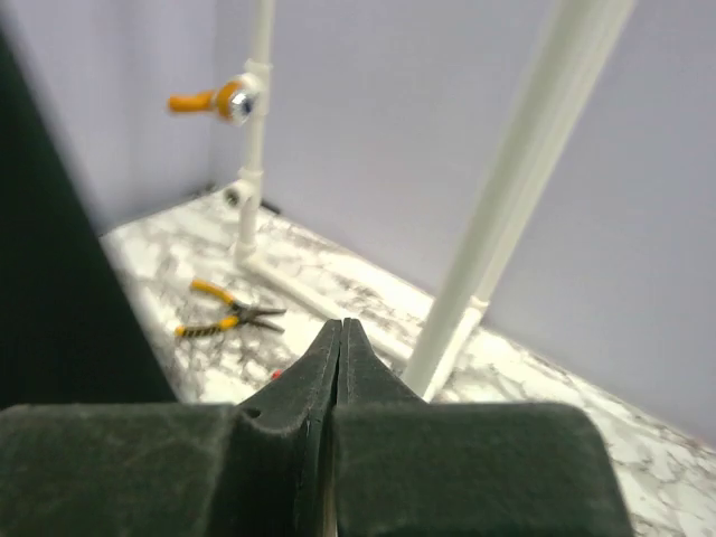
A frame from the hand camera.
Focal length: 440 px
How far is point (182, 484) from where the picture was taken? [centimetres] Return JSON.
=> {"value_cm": 3.0}
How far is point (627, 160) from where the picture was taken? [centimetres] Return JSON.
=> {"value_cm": 57.7}
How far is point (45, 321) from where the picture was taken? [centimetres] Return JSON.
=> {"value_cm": 13.3}
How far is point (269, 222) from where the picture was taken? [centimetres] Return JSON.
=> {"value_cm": 88.7}
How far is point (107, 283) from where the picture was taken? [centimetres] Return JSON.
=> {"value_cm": 13.5}
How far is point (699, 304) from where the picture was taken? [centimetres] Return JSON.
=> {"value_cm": 60.4}
